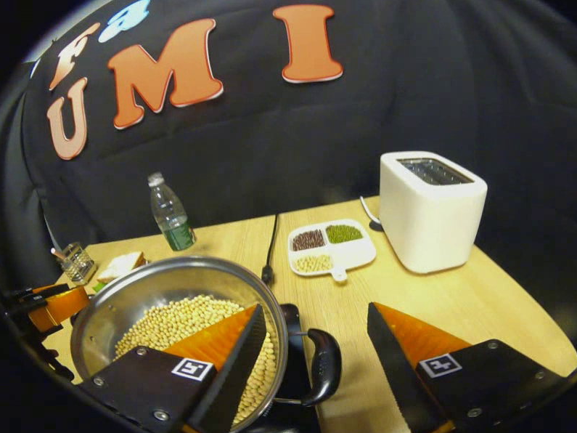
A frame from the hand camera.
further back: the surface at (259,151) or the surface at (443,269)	surface at (259,151)
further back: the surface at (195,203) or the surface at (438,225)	surface at (195,203)
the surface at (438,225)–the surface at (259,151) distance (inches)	19.1
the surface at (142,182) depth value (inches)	24.9
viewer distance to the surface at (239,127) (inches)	22.0
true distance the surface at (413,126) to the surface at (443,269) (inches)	19.0
